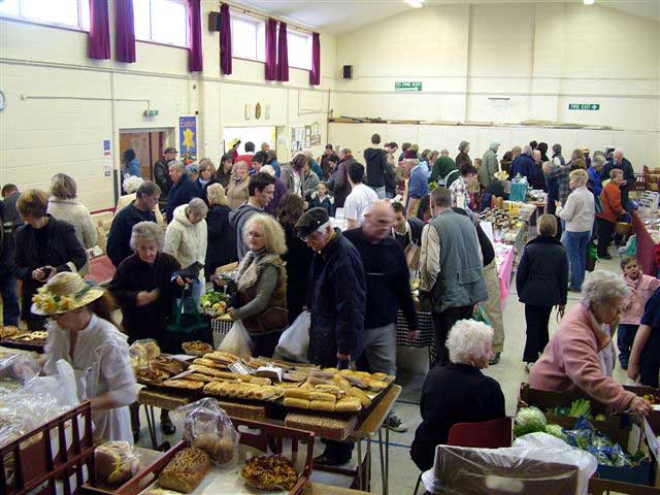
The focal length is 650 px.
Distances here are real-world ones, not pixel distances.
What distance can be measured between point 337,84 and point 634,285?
1455 centimetres

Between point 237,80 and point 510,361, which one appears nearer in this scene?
point 510,361

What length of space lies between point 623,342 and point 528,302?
3.47 feet

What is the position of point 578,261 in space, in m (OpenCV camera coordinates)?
(3.09, 0.17, 8.07)

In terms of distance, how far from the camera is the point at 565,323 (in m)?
3.30

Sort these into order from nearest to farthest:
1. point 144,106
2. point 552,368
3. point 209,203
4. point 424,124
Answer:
point 552,368 < point 209,203 < point 144,106 < point 424,124

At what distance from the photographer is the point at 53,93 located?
8.15 meters

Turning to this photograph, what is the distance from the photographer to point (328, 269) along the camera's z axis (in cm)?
370

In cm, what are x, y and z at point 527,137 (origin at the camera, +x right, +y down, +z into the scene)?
(517, -287, 1694)

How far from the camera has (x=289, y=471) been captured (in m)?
2.37

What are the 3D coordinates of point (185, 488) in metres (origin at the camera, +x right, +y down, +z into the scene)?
(-0.50, 0.84, 2.25)

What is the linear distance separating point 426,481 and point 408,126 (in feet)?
52.6

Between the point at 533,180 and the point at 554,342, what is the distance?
8818 millimetres

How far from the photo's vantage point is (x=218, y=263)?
6230mm

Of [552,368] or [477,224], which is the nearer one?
[552,368]

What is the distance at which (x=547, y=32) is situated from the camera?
16750 millimetres

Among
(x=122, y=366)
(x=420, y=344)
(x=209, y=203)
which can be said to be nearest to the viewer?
(x=122, y=366)

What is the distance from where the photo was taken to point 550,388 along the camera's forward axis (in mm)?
3414

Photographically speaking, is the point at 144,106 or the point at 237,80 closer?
the point at 144,106

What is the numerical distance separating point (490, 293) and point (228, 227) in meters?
2.49

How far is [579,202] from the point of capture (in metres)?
7.73

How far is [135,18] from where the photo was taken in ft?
32.4

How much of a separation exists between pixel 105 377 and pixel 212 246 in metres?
3.51
